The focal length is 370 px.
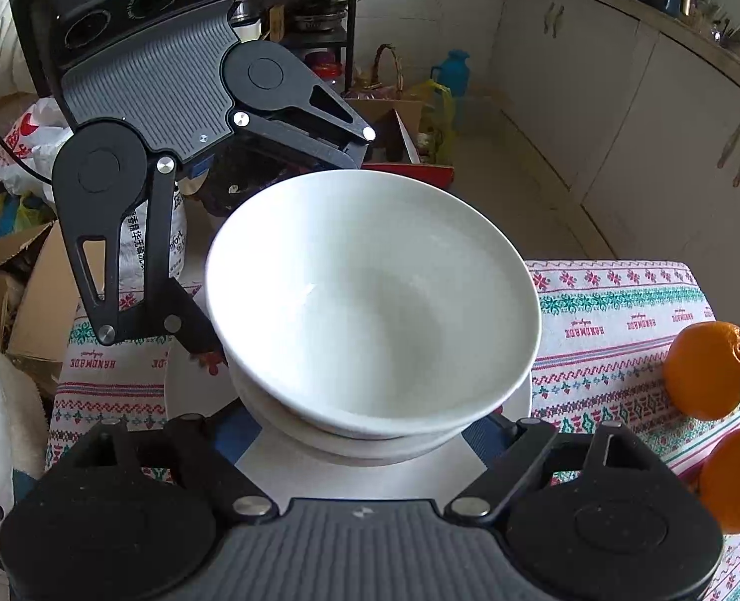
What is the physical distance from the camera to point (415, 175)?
69.9cm

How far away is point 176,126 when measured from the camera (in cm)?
12.4

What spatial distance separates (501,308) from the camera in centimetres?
12.4

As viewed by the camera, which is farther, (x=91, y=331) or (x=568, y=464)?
(x=91, y=331)

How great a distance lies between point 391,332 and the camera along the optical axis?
14.3 centimetres

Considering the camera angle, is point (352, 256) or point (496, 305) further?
point (352, 256)

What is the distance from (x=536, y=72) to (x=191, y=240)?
1.372 metres

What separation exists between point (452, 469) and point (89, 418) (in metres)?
0.215

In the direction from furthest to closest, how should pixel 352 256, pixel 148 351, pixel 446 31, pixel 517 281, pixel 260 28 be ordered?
pixel 446 31 → pixel 260 28 → pixel 148 351 → pixel 352 256 → pixel 517 281

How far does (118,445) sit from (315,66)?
1.453 m

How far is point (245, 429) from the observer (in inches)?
4.24

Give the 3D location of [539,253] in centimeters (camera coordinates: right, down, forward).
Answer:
(54.1, -15.2, 109.2)

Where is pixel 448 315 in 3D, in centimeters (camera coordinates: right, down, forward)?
(3.0, 0.6, 14.0)

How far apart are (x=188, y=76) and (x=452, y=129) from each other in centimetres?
111.3

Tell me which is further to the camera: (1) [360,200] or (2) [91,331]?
(2) [91,331]

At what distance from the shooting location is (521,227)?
3.786ft

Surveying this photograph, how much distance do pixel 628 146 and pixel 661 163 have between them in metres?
0.138

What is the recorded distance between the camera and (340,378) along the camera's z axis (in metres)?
0.130

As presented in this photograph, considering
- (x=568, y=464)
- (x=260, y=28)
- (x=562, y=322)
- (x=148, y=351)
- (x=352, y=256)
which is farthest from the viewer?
(x=260, y=28)

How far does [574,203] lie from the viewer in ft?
3.688

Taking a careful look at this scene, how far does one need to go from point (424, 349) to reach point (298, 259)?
0.059m

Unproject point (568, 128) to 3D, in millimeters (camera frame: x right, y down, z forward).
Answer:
(699, -609, 1067)

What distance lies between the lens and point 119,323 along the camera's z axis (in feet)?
0.390
